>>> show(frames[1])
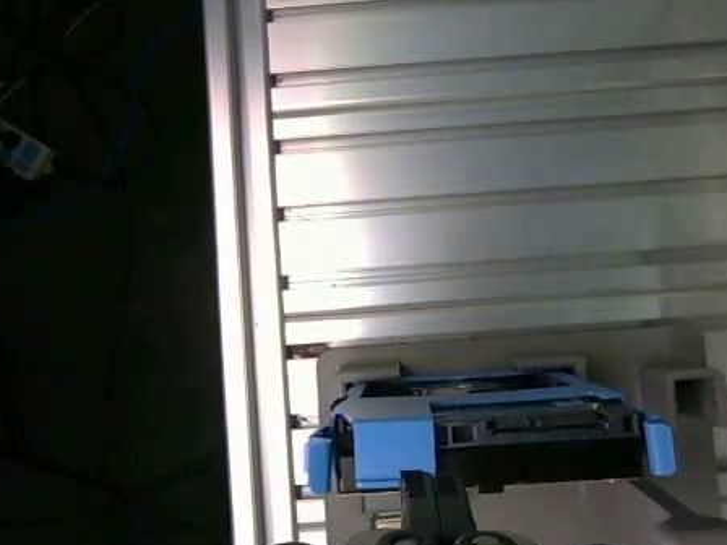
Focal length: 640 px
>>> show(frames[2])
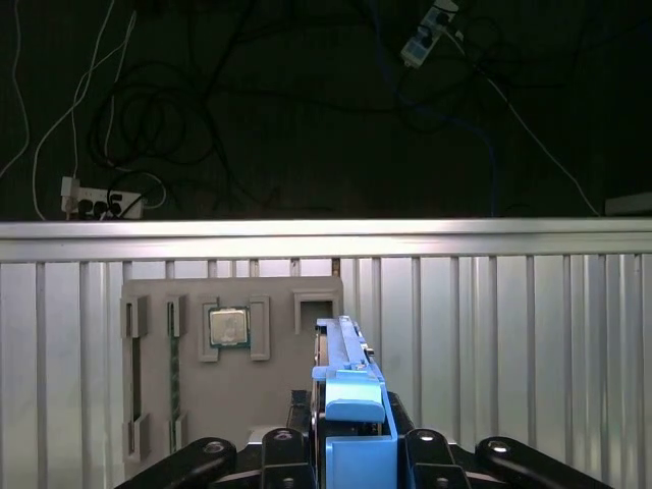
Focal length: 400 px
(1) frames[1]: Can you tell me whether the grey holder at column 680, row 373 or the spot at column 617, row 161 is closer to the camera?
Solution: grey holder at column 680, row 373
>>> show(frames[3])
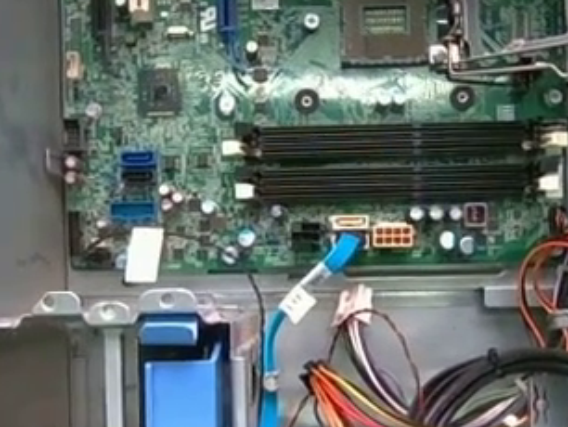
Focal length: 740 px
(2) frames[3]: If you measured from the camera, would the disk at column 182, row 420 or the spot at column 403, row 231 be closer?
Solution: disk at column 182, row 420
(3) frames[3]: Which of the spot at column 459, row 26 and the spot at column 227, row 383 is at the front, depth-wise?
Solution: spot at column 227, row 383
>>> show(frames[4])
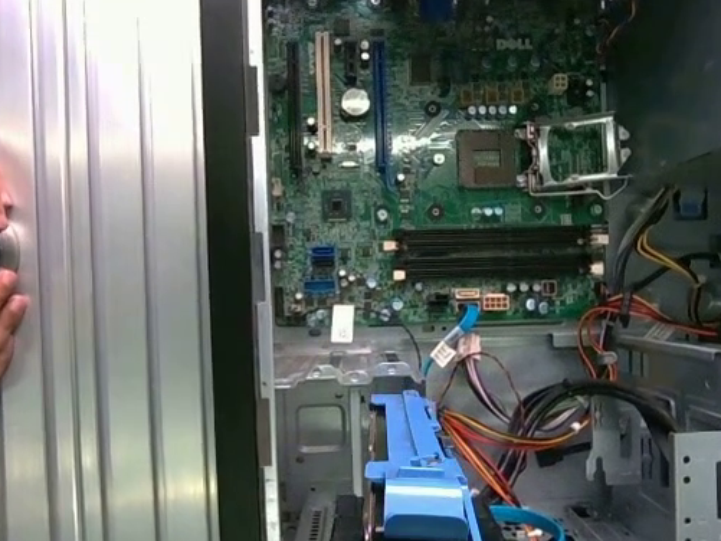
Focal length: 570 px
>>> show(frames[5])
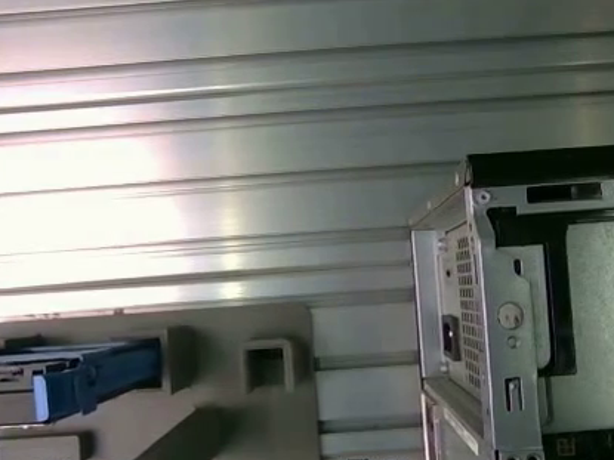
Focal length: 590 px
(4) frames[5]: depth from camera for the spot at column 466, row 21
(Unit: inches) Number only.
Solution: 15
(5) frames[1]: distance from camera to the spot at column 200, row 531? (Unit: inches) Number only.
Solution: 47
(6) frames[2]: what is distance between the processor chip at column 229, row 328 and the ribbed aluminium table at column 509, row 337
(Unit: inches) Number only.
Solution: 11
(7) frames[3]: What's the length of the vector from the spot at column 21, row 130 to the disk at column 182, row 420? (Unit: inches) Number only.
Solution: 7
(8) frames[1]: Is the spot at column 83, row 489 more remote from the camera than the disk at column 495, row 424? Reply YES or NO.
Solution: YES
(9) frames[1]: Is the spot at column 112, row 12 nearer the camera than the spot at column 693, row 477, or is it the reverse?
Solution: spot at column 693, row 477
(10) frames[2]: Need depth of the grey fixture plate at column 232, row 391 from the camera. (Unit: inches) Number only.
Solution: 15
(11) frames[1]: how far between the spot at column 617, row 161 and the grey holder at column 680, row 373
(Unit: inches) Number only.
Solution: 5
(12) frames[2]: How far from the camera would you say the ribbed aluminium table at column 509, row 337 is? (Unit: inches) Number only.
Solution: 16
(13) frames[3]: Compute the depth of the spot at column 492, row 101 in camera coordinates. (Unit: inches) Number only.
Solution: 14
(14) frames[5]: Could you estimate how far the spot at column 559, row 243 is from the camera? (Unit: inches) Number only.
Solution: 8
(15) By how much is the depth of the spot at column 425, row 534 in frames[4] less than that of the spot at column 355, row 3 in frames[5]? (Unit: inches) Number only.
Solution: 11
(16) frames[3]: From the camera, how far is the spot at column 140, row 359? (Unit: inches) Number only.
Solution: 9
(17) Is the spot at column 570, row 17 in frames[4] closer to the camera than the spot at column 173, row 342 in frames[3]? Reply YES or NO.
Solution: NO
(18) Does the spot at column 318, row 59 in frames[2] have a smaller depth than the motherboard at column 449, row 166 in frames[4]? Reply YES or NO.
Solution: NO
